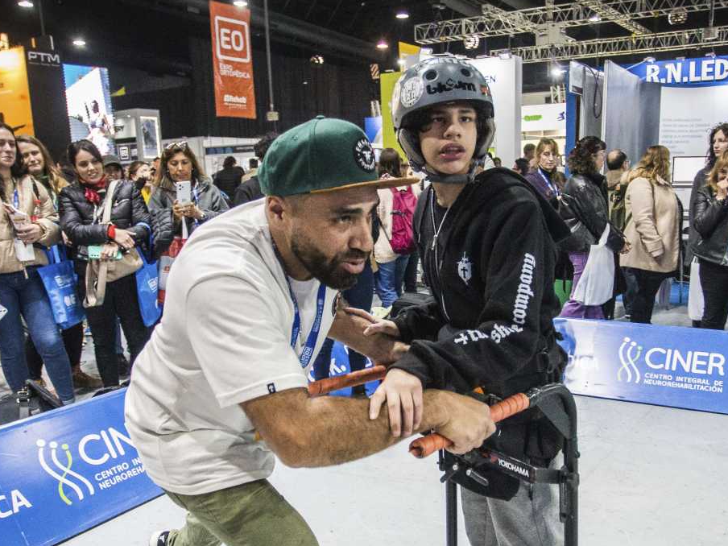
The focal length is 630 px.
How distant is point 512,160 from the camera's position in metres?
9.17

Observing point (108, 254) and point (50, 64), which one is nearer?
point (108, 254)

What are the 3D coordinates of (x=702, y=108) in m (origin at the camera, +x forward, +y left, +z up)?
(9.71, -5.34, 2.56)

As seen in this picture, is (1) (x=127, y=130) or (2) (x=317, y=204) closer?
(2) (x=317, y=204)

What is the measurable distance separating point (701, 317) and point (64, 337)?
17.3 feet

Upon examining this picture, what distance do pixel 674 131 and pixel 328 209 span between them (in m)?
10.2

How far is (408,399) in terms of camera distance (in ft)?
4.10

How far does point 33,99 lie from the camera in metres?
12.6

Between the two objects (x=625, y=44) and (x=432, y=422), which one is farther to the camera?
(x=625, y=44)

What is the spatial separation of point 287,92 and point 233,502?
2355 cm

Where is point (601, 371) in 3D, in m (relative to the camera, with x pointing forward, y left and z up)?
(4.79, -1.89, -0.79)

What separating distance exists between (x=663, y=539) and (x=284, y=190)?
247 cm

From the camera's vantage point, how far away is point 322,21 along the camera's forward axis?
2255cm

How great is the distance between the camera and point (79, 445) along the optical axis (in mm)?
3412

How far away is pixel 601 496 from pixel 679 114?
8644 millimetres

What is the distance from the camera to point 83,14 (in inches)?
664

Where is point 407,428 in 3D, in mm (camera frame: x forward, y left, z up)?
(1250, -91, -318)

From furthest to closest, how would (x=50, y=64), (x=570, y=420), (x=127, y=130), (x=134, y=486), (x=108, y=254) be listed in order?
(x=127, y=130) → (x=50, y=64) → (x=108, y=254) → (x=134, y=486) → (x=570, y=420)

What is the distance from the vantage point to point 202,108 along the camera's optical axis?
828 inches

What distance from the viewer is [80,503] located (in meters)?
3.30

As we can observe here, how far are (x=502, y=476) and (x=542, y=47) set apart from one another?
16.4m

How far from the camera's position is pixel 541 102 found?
21950mm

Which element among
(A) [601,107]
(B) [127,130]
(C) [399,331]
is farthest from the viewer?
(B) [127,130]
